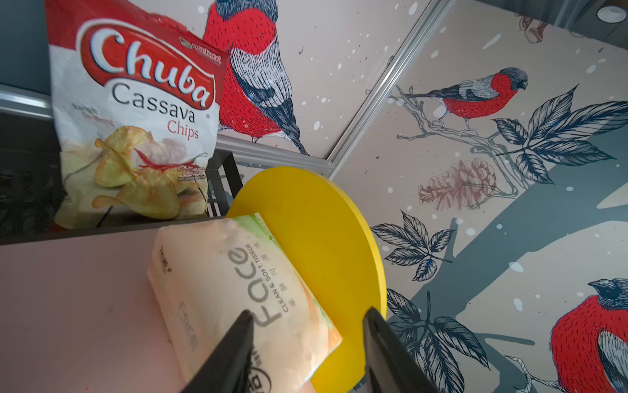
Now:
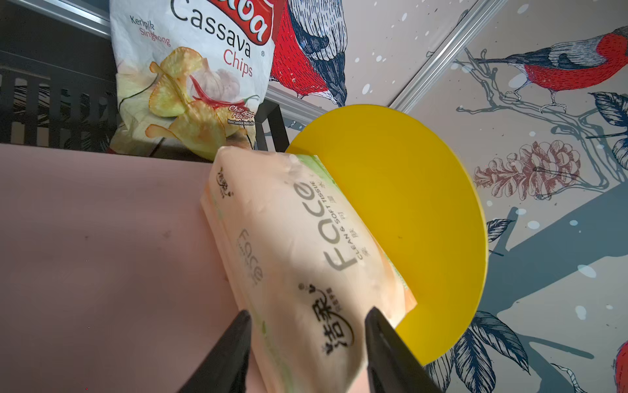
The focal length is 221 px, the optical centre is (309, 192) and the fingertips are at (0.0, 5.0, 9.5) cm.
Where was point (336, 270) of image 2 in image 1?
[260, 327]
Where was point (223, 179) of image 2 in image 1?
[164, 256]
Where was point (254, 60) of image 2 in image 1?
[199, 124]
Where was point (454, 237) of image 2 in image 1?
[358, 275]
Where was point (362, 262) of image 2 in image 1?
[287, 314]
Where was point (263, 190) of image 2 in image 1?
[198, 264]
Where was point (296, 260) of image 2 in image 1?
[223, 326]
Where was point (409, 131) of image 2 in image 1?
[319, 190]
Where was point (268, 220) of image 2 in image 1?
[201, 292]
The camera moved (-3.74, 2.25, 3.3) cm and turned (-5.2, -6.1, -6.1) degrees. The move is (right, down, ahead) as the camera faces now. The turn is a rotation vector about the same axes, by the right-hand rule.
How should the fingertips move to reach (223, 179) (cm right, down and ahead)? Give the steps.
In image 1: (164, 256)
Lens distortion: small, but non-square pixels can throw off triangulation
Estimated depth ~ 13.1 cm
Right of the camera = (x - centre x) * depth / focal length = (223 - 309) * 13.1 / 221 = -5.1 cm
Down from the camera = (y - centre y) * depth / focal length = (179 - 192) * 13.1 / 221 = -0.8 cm
Offset = (right, down, depth) - fingertips = (-5.1, -0.8, 13.1) - (0.0, 5.0, 9.5) = (-5.1, -5.8, 3.6) cm
Between the fingers? no
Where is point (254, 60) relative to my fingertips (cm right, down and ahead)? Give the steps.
In image 1: (199, 124)
Lens distortion: small, but non-square pixels can throw off triangulation
Estimated depth ~ 26.1 cm
Right of the camera ~ -6.6 cm
Down from the camera ~ -14.5 cm
Offset = (right, down, depth) - fingertips = (-6.6, -14.5, 26.1) - (0.0, 5.0, 9.5) = (-6.6, -19.5, 16.6) cm
Between the fingers? no
